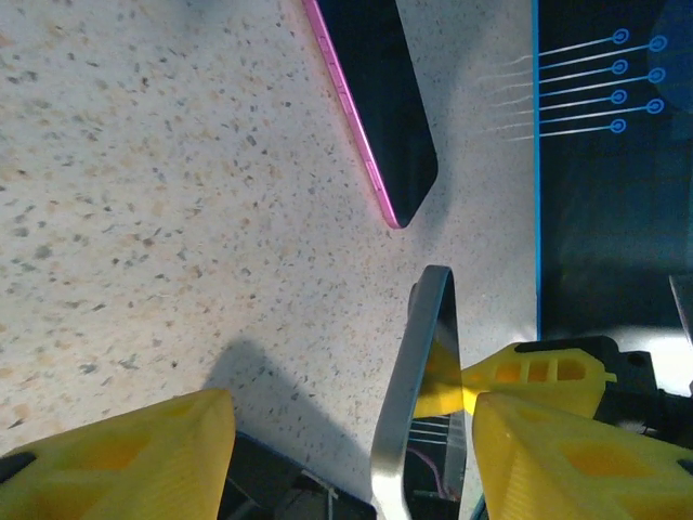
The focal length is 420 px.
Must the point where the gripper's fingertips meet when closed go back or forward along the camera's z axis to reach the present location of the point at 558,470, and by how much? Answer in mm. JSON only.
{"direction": "back", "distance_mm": 33}

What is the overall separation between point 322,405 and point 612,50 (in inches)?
23.62

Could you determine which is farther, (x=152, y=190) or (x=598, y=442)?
(x=152, y=190)

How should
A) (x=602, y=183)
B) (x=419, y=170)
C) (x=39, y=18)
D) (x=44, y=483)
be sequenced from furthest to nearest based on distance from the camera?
(x=602, y=183), (x=419, y=170), (x=39, y=18), (x=44, y=483)

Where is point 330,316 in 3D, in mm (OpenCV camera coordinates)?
(-8, 29, 212)

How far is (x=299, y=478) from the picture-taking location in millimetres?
188

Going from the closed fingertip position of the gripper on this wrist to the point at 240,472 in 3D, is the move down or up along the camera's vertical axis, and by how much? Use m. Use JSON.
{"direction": "down", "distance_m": 0.046}

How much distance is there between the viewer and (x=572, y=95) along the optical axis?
1.894 ft

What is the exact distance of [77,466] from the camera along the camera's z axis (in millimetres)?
63

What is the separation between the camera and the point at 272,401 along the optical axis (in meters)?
0.181

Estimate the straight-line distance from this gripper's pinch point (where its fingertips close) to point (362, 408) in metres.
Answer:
0.154

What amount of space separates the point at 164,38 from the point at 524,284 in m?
0.500

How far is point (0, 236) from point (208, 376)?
0.079 meters

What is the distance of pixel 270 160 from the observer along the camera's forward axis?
0.175m

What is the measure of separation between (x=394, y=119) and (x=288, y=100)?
76 mm

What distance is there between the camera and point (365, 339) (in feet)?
0.785

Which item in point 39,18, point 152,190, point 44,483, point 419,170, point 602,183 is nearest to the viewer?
point 44,483

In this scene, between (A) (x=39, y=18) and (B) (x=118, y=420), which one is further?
(A) (x=39, y=18)

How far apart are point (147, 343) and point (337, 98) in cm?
14.4

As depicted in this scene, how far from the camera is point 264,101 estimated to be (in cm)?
17.2

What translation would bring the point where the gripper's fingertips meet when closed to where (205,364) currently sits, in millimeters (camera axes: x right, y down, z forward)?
(-53, 4, 60)

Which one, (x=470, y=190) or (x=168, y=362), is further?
(x=470, y=190)

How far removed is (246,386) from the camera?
169mm

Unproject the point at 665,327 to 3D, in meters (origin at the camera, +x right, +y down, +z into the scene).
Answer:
(0.433, 0.093, 0.566)

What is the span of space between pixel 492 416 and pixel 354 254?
0.152 m

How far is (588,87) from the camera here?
1.855 feet

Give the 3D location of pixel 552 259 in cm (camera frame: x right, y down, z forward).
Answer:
(31.0, 0.0, 62.9)
